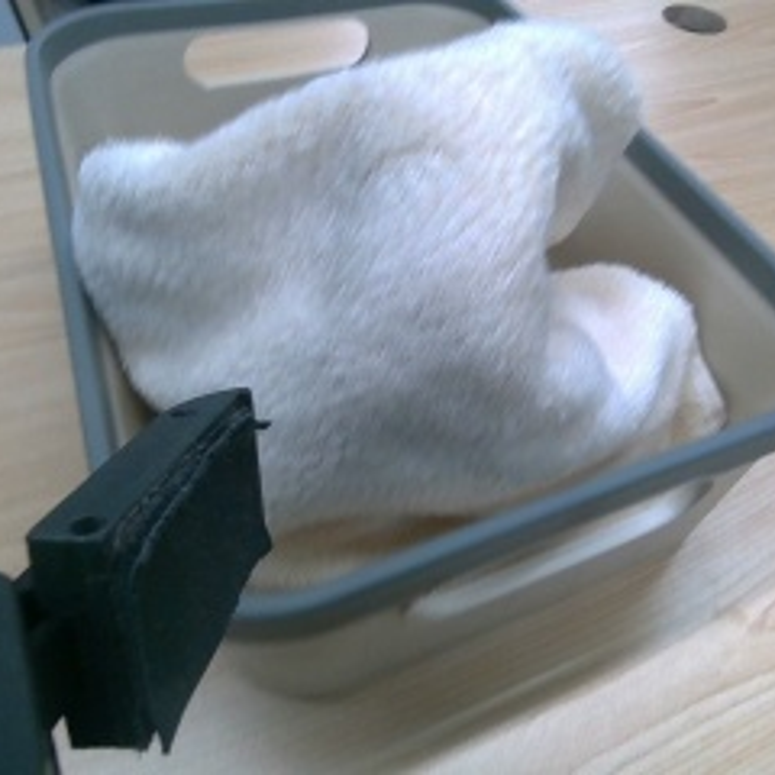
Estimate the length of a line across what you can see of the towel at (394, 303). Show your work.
Physical size ~ 9.6 cm
Edge pixels: (326, 78), (459, 514)
Size in pixels = sqrt((459 - 326)**2 + (514 - 78)**2) = 456 px
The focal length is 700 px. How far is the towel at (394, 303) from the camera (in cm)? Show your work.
Depth = focal length * physical size / size in pixels = 700 * 9.6 / 456 = 14.7 cm
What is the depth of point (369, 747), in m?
0.201
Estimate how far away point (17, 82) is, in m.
0.399
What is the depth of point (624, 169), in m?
0.255
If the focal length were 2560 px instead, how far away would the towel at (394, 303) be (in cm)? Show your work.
Depth = focal length * physical size / size in pixels = 2560 * 9.6 / 456 = 53.9 cm
